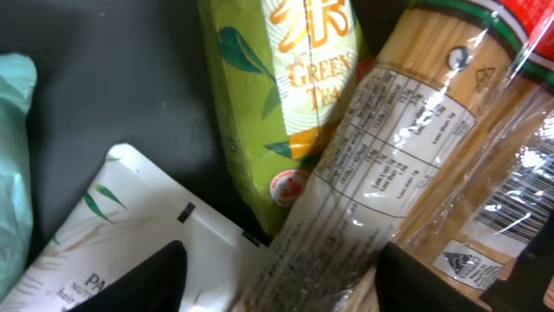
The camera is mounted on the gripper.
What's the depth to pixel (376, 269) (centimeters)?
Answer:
8.3cm.
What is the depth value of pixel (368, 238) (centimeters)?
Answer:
7.7cm.
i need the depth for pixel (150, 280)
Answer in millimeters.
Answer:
70mm.
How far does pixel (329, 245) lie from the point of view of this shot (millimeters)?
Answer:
Roughly 80mm from the viewpoint.
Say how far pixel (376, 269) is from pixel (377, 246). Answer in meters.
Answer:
~0.010m
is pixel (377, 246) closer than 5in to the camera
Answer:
yes
